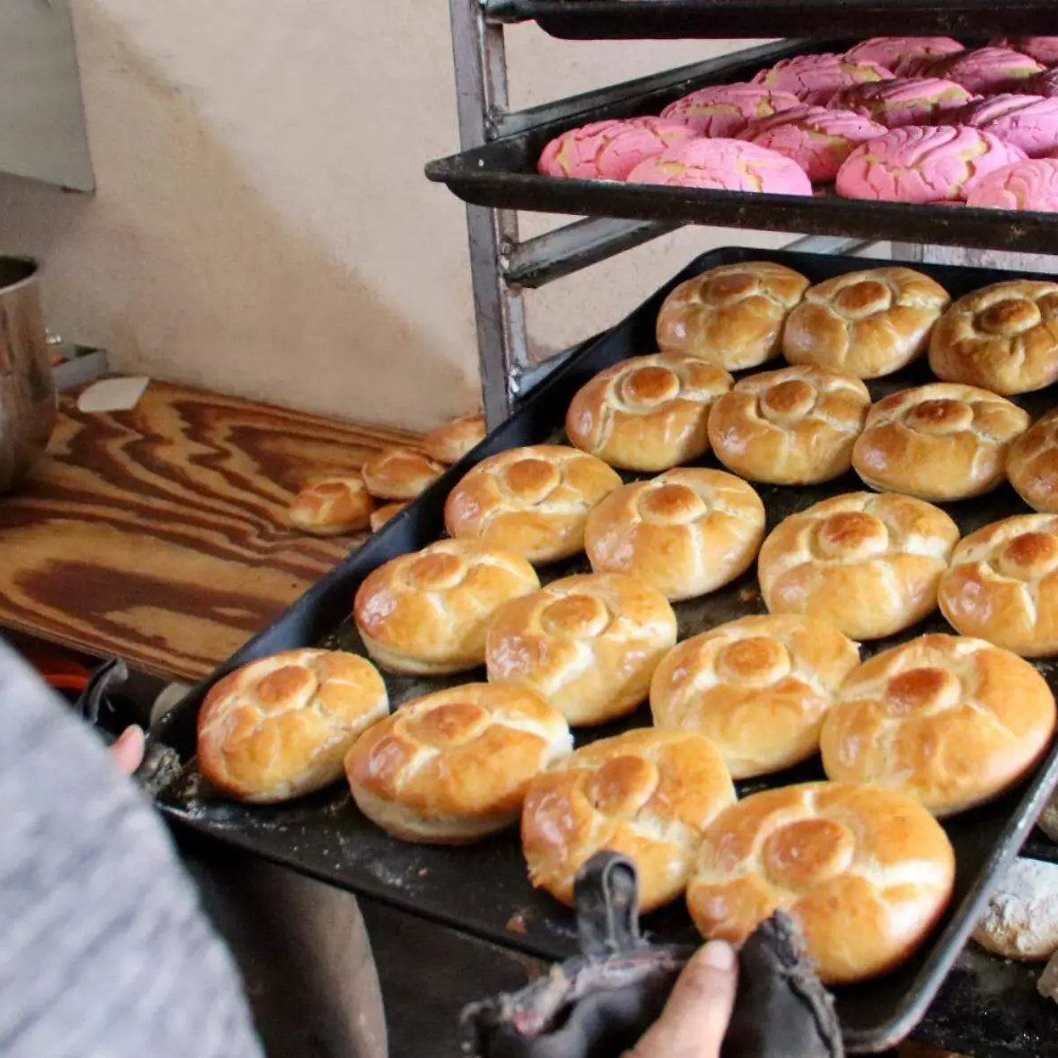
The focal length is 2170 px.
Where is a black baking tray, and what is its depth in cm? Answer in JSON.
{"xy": [798, 210], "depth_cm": 118.9}
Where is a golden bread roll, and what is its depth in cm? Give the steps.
Location: (826, 875)
Opposite edges: (697, 865), (951, 882)
Size in pixels = √((951 − 697)² + (882 − 865)²) = 255 px
Actual size ≈ 12.8 cm
Distance from the camera = focal length × actual size / size in pixels = 2170 × 12.8 / 255 = 108.9 cm
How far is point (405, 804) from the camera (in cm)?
118.7
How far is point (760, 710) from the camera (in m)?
1.21
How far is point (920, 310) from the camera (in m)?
1.53
